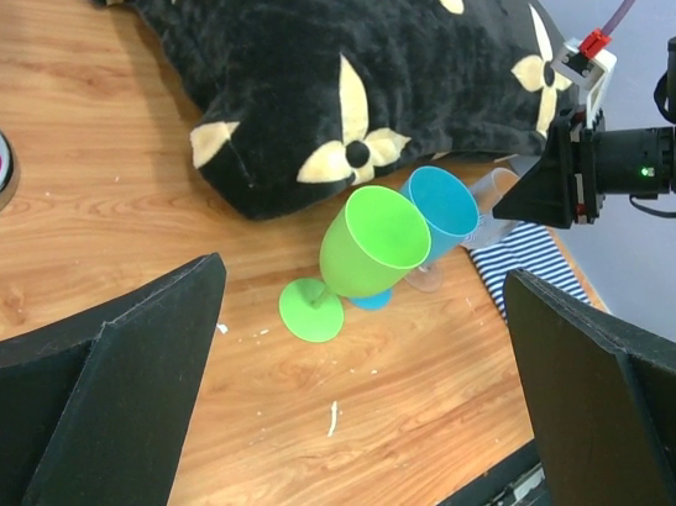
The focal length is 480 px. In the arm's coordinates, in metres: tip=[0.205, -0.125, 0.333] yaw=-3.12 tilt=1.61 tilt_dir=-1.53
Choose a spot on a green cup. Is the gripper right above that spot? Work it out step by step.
Green cup: pixel (377, 240)
Going straight down, the gripper lands at: (167, 490)
Offset right in the picture ≈ 0.111 m
Offset up in the picture ≈ 0.201 m
Picture right, in the arm's axes = (cos(yaw), sin(yaw)) = (cos(-3.12), sin(-3.12)) = (-1.000, -0.022)
Picture up, in the arm's axes = (-sin(yaw), cos(yaw)) = (0.022, -1.000)
Move = offset right × picture right + offset up × picture up = 0.111 × (-1.000, -0.022) + 0.201 × (0.022, -1.000) = (-0.107, -0.203) m
Goal = tip + move = (0.205, -0.125) + (-0.107, -0.203) = (0.098, -0.328) m
Length of the move = √((-0.107)² + (-0.203)²) = 0.229 m
Lined up (within 0.02 m)? 0.229 ≥ 0.02, so no
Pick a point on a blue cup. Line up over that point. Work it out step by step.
Blue cup: pixel (435, 190)
Going straight down, the gripper lands at: (167, 490)
Offset right in the picture ≈ 0.167 m
Offset up in the picture ≈ 0.274 m
Picture right, in the arm's axes = (cos(yaw), sin(yaw)) = (cos(-3.12), sin(-3.12)) = (-1.000, -0.022)
Picture up, in the arm's axes = (-sin(yaw), cos(yaw)) = (0.022, -1.000)
Move = offset right × picture right + offset up × picture up = 0.167 × (-1.000, -0.022) + 0.274 × (0.022, -1.000) = (-0.161, -0.278) m
Goal = tip + move = (0.205, -0.125) + (-0.161, -0.278) = (0.044, -0.403) m
Length of the move = √((-0.161)² + (-0.278)²) = 0.321 m
Lined up before the move (within 0.02 m)? 0.321 ≥ 0.02, so no
